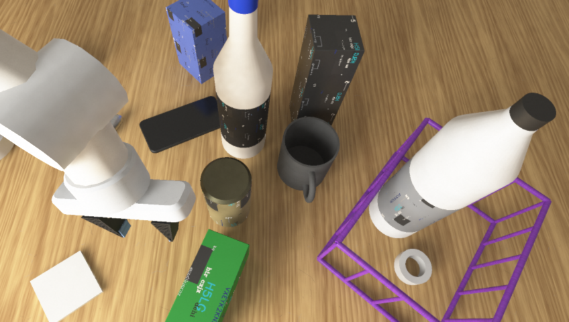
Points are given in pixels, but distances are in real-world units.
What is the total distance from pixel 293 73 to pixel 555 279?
0.575 meters

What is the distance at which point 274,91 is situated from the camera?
25.56 inches

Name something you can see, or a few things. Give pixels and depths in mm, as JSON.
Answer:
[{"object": "tile", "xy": [66, 287], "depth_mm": 462}, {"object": "bottle", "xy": [459, 166], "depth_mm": 342}, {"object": "mug", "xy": [309, 150], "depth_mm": 597}]

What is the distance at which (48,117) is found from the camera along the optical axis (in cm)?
24.9

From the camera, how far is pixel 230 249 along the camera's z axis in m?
0.440

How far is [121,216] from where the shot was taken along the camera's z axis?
36.1cm

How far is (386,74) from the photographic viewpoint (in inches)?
27.51

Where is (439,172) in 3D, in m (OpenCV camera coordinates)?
(0.170, 0.013, 0.367)

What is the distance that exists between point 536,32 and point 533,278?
59.8cm

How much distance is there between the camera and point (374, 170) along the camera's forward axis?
1.966ft

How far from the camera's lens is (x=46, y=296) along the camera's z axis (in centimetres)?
45.5

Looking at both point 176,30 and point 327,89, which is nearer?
point 327,89

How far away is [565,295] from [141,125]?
2.462ft

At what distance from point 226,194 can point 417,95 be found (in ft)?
1.529

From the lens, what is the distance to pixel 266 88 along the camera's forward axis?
0.429 m

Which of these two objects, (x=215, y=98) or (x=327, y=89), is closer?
(x=327, y=89)

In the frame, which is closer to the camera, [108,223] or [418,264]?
[108,223]

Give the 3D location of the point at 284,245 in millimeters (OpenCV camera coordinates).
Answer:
(-1, 131, 525)
